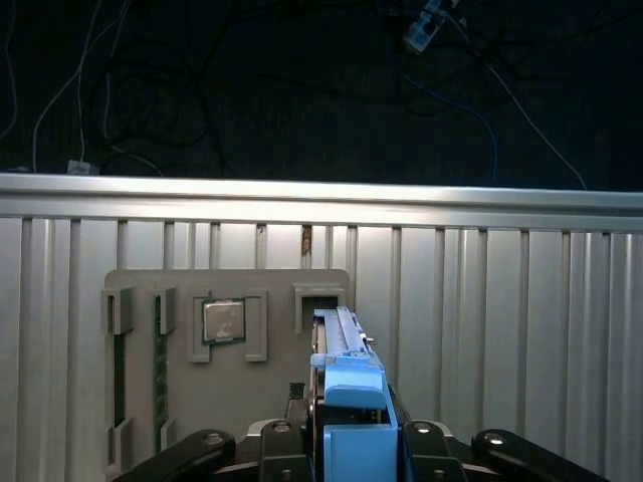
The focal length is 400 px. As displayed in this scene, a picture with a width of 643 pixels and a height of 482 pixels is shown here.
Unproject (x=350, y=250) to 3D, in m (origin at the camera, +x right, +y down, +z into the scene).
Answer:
(0.026, 0.004, 0.357)

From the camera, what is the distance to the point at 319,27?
1165mm

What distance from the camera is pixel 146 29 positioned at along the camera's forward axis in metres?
1.147

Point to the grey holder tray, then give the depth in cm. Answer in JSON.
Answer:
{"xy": [232, 403], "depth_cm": 33.9}

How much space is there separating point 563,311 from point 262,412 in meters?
0.288

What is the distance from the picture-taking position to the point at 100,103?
1.143 m

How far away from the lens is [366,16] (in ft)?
3.846

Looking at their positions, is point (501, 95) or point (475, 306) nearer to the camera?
point (475, 306)

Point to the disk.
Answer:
(344, 346)

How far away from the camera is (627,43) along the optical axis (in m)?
1.212

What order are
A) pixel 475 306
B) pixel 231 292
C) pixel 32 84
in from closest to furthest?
pixel 231 292, pixel 475 306, pixel 32 84

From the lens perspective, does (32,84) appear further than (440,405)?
Yes

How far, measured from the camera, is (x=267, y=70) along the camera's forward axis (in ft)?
3.800

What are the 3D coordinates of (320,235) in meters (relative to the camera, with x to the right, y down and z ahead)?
(-0.001, -0.010, 0.353)

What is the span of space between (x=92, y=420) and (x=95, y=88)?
1.107 meters

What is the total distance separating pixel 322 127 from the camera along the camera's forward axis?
116.7 cm

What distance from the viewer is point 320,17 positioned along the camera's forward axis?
116.5 centimetres

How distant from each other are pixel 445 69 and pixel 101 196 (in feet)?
3.692

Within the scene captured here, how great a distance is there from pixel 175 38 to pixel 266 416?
3.830ft
